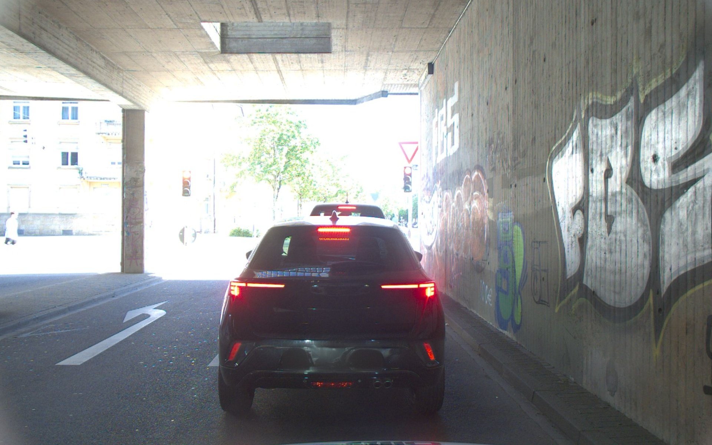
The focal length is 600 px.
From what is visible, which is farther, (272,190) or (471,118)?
(272,190)

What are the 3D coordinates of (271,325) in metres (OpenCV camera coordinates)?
(-0.65, 0.73, 4.32)

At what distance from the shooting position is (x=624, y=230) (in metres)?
4.65

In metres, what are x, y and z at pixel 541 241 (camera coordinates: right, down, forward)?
(1.98, 0.24, 6.57)

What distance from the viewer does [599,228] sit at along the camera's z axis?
5060mm

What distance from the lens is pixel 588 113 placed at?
534 cm

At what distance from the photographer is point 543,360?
20.4ft

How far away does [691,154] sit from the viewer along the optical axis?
379 centimetres

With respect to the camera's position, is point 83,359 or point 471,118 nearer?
point 83,359

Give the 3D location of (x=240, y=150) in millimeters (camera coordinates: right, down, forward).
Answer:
(-13679, -7447, 67745)

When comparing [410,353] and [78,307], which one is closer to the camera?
[410,353]

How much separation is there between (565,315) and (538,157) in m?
1.75

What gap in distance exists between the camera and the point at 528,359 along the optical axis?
632 cm

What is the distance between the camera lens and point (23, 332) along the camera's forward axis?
788cm

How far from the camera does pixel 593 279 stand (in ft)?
17.1

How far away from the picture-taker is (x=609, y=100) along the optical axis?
4928 mm

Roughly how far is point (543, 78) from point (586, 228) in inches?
74.8

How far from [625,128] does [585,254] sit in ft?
4.05

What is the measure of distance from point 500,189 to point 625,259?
3.61m

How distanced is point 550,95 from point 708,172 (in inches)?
112

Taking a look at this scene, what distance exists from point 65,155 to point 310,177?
2245 cm

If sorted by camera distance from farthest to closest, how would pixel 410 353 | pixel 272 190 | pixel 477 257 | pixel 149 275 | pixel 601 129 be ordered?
pixel 272 190 > pixel 149 275 > pixel 477 257 > pixel 601 129 > pixel 410 353

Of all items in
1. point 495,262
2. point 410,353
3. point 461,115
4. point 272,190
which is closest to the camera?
point 410,353
